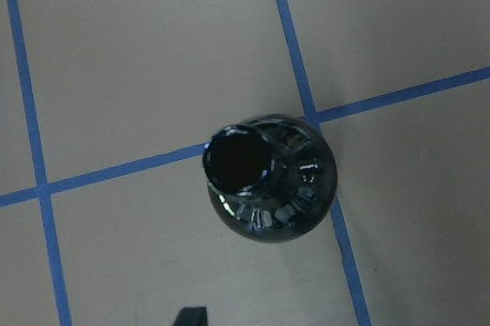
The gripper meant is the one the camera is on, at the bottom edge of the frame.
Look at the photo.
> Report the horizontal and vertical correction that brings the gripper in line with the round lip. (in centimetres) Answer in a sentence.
Aiming the tool tip at the round lip without moving forward requires 4.1 centimeters left and 5.7 centimeters up.
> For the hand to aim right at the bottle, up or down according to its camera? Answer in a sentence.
For the fingers to point right at the bottle, the wrist-cam view says move up.
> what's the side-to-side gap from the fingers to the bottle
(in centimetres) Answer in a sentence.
Measured sideways from the fingers, the position of the bottle is 2.7 centimeters left.
